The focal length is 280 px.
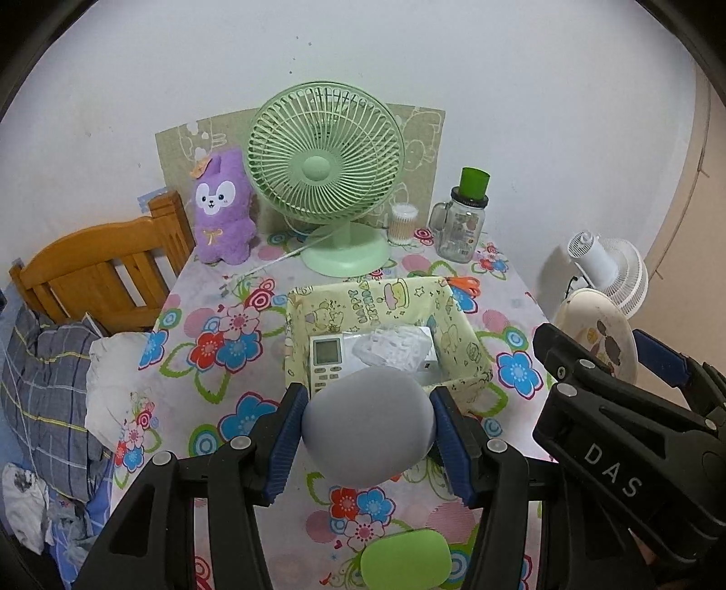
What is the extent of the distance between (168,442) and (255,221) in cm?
48.4

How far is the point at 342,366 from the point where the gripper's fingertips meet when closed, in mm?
209

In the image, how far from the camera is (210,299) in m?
0.444

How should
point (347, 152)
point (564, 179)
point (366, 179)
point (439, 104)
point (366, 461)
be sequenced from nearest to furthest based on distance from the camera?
point (366, 461), point (347, 152), point (366, 179), point (439, 104), point (564, 179)

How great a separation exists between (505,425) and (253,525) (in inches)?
13.78

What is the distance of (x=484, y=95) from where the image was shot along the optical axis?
15.84 inches

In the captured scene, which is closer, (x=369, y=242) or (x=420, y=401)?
(x=420, y=401)

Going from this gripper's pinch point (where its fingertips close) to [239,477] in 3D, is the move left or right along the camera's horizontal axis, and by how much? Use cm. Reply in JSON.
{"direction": "left", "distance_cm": 3.3}

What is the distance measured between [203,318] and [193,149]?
0.357m

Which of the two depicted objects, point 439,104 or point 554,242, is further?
point 554,242

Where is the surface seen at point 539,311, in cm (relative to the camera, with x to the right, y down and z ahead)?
(33.1, -1.1, 46.1)

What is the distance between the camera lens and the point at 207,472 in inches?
2.46

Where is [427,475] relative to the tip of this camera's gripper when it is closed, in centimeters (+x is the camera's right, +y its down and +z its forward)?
(6.9, 14.3, 14.3)

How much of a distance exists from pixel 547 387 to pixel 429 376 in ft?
0.647

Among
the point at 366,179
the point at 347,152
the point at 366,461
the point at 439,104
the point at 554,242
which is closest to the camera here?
the point at 366,461

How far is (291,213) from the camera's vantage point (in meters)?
0.392

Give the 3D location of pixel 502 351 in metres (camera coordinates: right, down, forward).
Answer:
(0.211, 0.053, 0.395)

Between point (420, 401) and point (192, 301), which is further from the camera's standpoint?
point (192, 301)

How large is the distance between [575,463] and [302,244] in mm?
580

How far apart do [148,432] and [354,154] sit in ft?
1.490

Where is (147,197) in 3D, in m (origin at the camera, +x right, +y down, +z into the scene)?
(-0.511, -0.280, 0.455)

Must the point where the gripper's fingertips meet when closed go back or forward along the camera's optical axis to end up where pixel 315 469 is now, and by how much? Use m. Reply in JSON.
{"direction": "forward", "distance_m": 0.144}

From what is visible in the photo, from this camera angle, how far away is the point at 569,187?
56.7 centimetres

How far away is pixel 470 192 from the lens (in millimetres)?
441

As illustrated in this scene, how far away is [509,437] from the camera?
0.301 m

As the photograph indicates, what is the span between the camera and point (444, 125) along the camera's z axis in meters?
0.459

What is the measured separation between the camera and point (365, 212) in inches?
15.57
